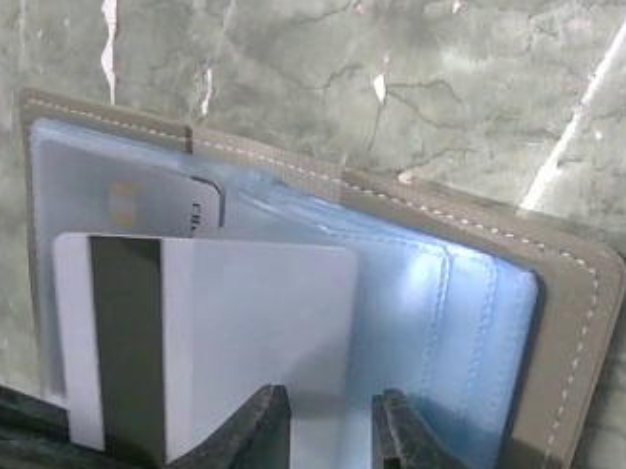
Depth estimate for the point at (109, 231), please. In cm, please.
19.0 cm

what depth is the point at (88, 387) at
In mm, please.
152 mm

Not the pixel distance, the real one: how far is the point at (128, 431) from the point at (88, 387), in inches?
0.5 in

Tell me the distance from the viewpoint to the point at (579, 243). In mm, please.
122 mm

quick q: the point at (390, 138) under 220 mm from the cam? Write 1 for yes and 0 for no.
1

